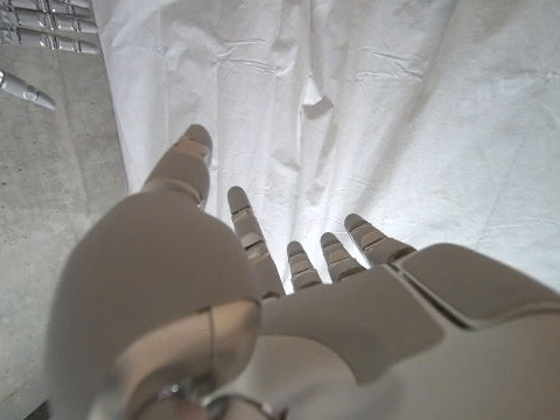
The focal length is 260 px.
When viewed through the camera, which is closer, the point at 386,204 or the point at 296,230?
the point at 386,204

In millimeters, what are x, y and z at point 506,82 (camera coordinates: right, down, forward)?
(453, -234, 556)

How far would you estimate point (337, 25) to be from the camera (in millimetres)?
607

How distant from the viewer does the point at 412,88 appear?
0.612 metres

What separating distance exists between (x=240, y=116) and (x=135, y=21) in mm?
508

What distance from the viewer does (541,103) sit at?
0.539 metres

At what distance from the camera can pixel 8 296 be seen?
31.98 inches

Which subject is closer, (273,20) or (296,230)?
(273,20)

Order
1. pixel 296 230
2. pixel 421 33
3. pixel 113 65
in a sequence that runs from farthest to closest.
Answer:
pixel 113 65, pixel 296 230, pixel 421 33

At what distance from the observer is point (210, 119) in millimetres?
848

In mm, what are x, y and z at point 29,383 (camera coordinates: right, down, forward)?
(-953, 606, 905)

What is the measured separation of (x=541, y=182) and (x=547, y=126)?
0.106 m

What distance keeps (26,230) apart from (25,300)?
0.235 meters

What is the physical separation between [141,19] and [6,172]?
2.063 feet

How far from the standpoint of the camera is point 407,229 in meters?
0.720

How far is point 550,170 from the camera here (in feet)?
1.846

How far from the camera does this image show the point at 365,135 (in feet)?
2.130

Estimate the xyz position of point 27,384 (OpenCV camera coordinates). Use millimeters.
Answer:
(-956, 607, 899)

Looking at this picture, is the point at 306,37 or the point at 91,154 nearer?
the point at 306,37

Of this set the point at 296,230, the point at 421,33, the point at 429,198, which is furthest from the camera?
the point at 296,230

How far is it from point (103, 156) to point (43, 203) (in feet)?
0.883

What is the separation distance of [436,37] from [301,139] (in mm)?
340

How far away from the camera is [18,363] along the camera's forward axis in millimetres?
864
